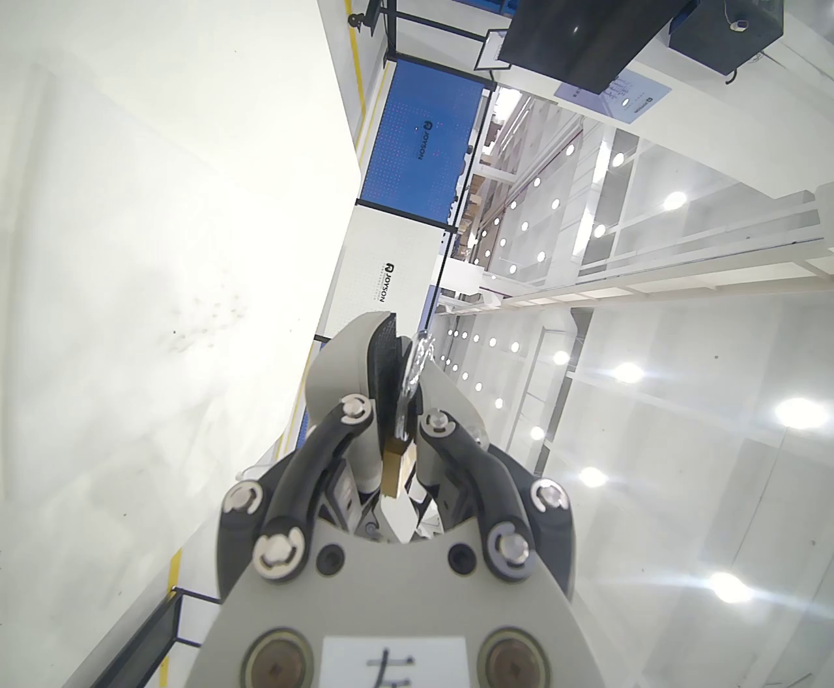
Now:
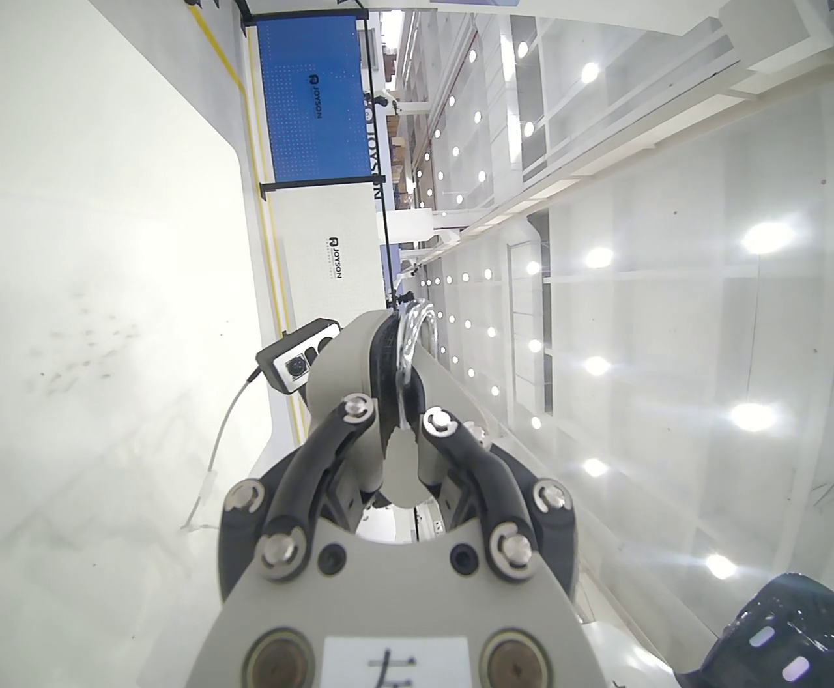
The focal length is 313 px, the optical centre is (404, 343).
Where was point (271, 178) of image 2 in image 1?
[359, 194]
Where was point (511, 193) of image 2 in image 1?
[563, 281]
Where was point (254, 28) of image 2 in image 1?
[393, 64]
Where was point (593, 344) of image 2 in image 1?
[595, 453]
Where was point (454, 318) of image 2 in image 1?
[467, 376]
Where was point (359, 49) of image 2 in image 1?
[476, 112]
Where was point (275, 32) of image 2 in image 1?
[411, 73]
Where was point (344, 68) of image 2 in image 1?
[457, 124]
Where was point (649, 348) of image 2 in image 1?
[650, 479]
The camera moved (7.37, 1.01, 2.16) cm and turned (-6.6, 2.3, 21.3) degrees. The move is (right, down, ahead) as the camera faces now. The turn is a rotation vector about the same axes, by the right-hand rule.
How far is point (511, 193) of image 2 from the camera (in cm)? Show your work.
Same point in image 1: (563, 281)
Lens distortion: small
Without the rotation = (563, 281) rotated by (6.6, -2.3, -21.3) degrees = (513, 192)
Shift in x = 513 − 511 = 2 px, too small to triangulate
Depth by eye ≈ 768.7 cm
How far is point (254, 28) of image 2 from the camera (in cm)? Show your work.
Same point in image 1: (393, 64)
Lens distortion: too large to triangulate
Depth by eye ≈ 247.7 cm
